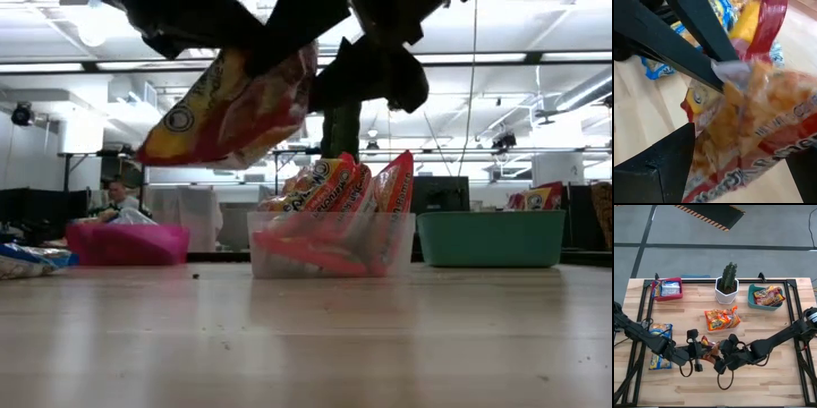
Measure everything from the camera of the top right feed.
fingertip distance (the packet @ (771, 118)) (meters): 0.045
